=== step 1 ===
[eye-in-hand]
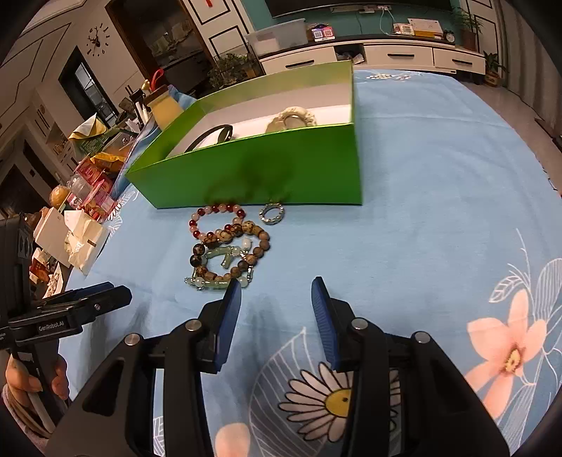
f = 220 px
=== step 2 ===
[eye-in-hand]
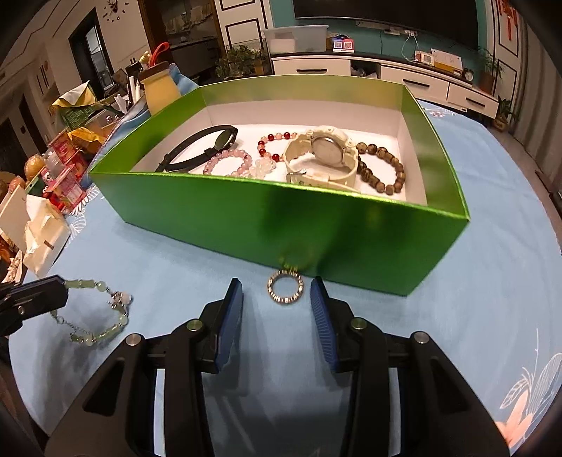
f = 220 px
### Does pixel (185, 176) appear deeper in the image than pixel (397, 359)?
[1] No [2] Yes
2

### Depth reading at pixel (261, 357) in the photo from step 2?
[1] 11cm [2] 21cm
1

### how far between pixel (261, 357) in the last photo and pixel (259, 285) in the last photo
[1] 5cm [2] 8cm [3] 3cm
1

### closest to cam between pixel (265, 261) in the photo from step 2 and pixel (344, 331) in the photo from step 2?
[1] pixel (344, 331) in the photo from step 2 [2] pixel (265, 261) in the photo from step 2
1

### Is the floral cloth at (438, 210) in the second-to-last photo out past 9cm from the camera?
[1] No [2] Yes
2

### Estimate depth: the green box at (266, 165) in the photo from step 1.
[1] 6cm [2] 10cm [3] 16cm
3

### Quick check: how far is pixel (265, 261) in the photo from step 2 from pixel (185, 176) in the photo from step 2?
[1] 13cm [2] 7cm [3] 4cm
2

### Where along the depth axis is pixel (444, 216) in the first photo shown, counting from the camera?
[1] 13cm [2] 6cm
1

